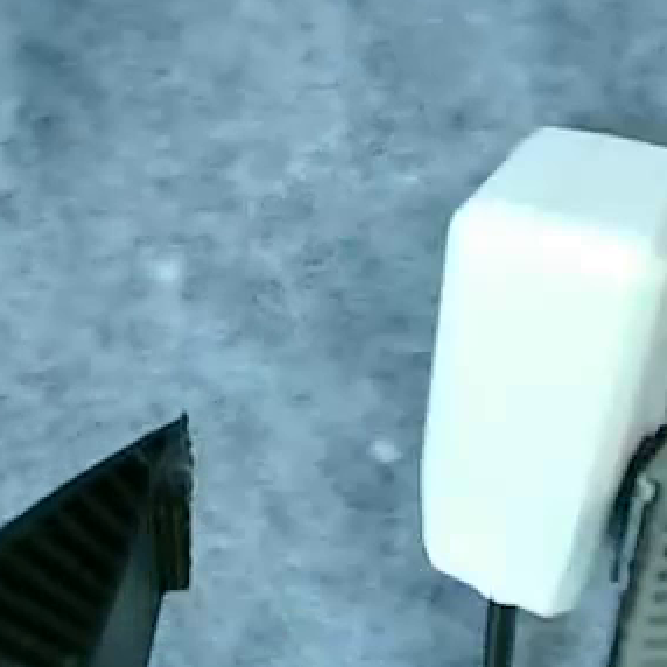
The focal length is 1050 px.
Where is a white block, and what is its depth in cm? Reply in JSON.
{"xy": [560, 357], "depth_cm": 11.2}
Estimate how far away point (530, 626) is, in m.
0.155
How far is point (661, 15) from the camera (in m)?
0.121
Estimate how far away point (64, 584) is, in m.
0.100
